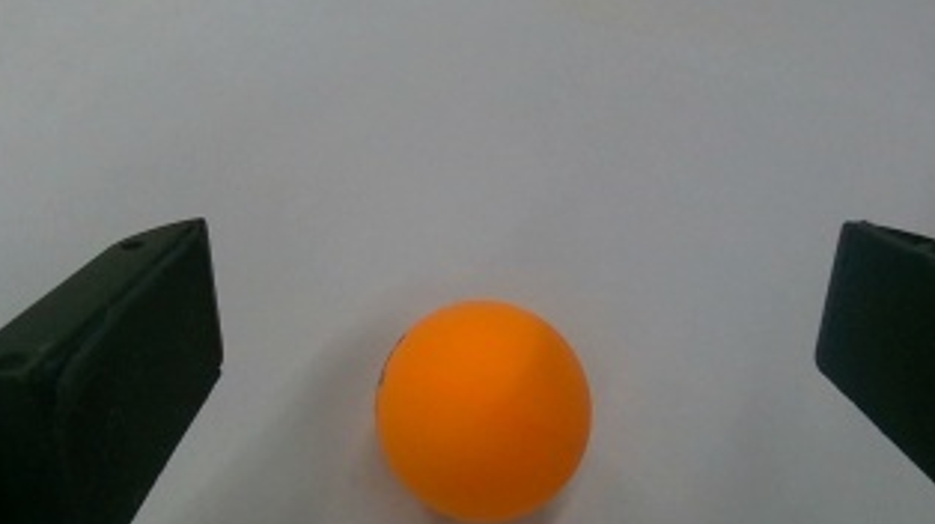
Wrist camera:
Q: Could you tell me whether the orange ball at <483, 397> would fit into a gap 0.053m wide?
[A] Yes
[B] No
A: [A]
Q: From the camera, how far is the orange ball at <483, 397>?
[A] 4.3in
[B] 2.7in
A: [A]
